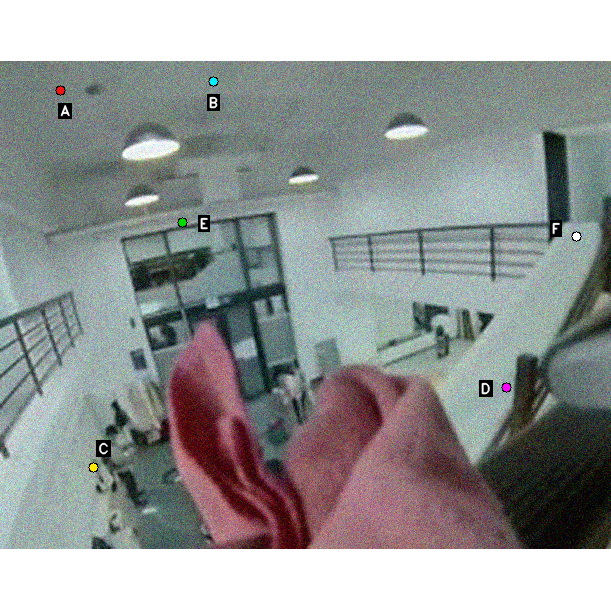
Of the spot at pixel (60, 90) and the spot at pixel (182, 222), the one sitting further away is the spot at pixel (182, 222).
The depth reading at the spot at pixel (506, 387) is 2.61 m.
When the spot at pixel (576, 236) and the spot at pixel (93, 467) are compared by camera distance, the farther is the spot at pixel (93, 467).
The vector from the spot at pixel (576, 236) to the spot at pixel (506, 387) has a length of 1.72 m.
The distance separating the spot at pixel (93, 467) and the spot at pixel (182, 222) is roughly 5.09 m.
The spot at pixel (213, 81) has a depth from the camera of 4.49 m.
